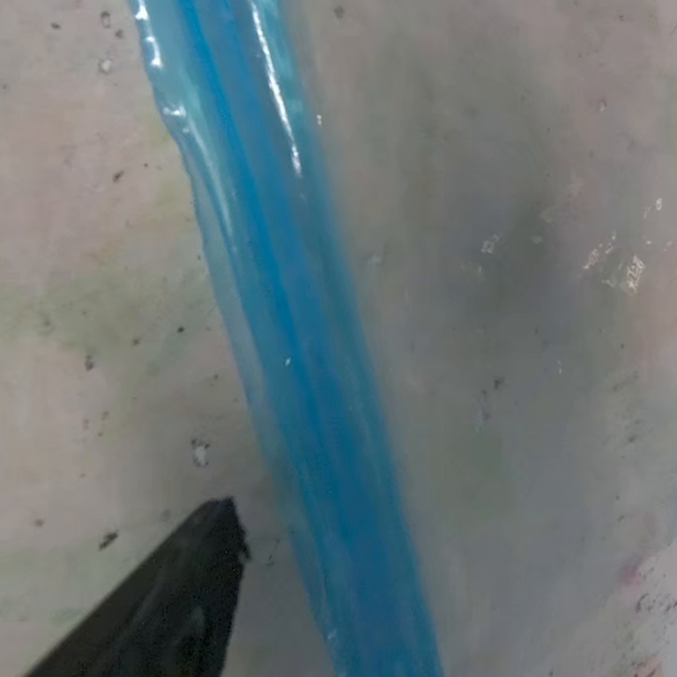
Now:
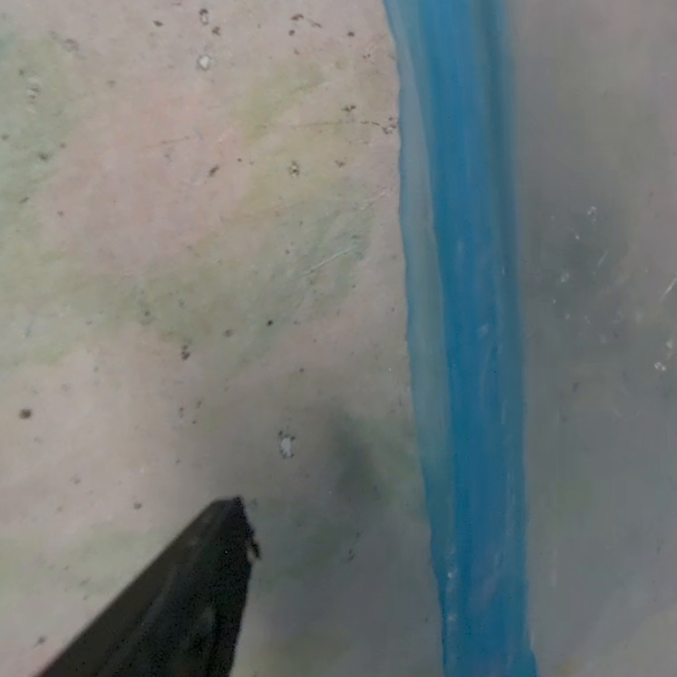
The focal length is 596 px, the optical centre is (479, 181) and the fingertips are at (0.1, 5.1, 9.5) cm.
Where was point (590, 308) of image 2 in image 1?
[515, 307]
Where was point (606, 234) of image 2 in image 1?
[531, 235]
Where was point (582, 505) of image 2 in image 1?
[506, 501]
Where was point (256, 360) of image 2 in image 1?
[167, 368]
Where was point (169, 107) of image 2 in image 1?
[69, 111]
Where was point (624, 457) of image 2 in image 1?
[548, 451]
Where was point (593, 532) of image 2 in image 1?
[518, 527]
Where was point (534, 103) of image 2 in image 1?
[453, 109]
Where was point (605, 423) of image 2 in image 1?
[527, 419]
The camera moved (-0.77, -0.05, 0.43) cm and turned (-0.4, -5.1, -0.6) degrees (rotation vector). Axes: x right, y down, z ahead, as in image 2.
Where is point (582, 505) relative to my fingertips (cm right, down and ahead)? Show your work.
In image 1: (506, 501)
Lens distortion: small
With the camera's turn undone = (506, 501) rotated by (0.4, 5.1, 0.6) degrees = (556, 499)
Shift in x = 556 − 582 = -26 px
Pixels from centre = 556 − 479 = 77 px
Depth = (focal length × move right − pixels from centre × move ahead) / shift = (596 × (-0.77) − 77 × 0.43) / (-26) = (-458.92 − 33.11) / (-26) = -492.03 / (-26) = 18.9 cm
Right of the camera ≈ 3.2 cm
Down from the camera ≈ 9.6 cm
From the fingertips = (right, down, depth) − fingertips = (3.2, 9.6, 18.9) − (0.1, 5.1, 9.5) = (3.1, 4.5, 9.4) cm
Between the fingers? no
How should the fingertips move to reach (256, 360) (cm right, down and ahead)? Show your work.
In image 1: (167, 368)
Lens distortion: small
With the camera's turn undone = (167, 368) rotated by (0.4, 5.1, 0.6) degrees = (231, 353)
Shift in x = 231 − 256 = -25 px
Pixels from centre = 231 − 479 = -248 px
Depth = (focal length × move right − pixels from centre × move ahead) / shift = (596 × (-0.77) − (-248) × 0.43) / (-25) = (-458.92 − (-106.64)) / (-25) = -352.28 / (-25) = 14.1 cm
Right of the camera ≈ -5.3 cm
Down from the camera ≈ 3.9 cm
From the fingertips = (right, down, depth) − fingertips = (-5.3, 3.9, 14.1) − (0.1, 5.1, 9.5) = (-5.4, -1.2, 4.6) cm
Between the fingers? no
